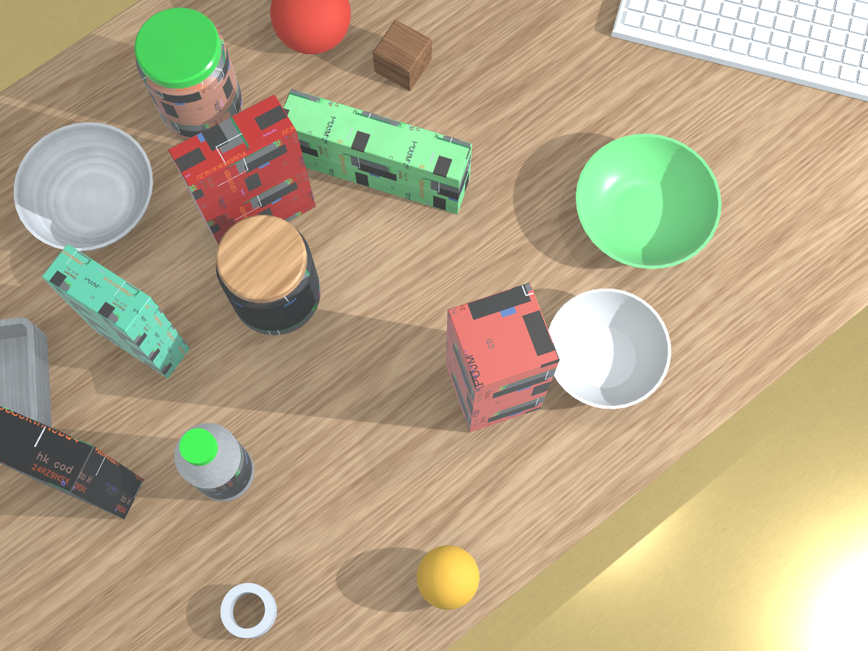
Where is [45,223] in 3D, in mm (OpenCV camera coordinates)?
(-386, -101, 1176)

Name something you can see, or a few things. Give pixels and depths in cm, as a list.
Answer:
- bowl (610, 348): 115.1 cm
- cube (402, 55): 119.7 cm

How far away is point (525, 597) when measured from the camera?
1.833m

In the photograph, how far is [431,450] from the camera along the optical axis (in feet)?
3.699

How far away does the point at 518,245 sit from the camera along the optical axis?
3.891ft

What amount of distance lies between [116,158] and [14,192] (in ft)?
0.345

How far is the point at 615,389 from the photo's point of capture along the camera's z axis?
44.76 inches

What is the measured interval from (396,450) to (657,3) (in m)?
0.543

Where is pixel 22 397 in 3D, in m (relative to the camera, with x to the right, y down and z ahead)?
(-0.396, 0.069, 1.140)

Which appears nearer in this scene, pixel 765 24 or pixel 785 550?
pixel 765 24

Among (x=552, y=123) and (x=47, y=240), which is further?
(x=552, y=123)

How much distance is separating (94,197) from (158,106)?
0.117 meters

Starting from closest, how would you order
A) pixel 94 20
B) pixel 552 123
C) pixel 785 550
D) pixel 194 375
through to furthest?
pixel 194 375 → pixel 552 123 → pixel 785 550 → pixel 94 20

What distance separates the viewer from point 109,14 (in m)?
2.123

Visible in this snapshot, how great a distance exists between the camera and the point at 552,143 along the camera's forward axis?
47.92 inches

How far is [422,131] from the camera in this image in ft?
3.695

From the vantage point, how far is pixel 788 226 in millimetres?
1191

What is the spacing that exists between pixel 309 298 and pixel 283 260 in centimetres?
6.3
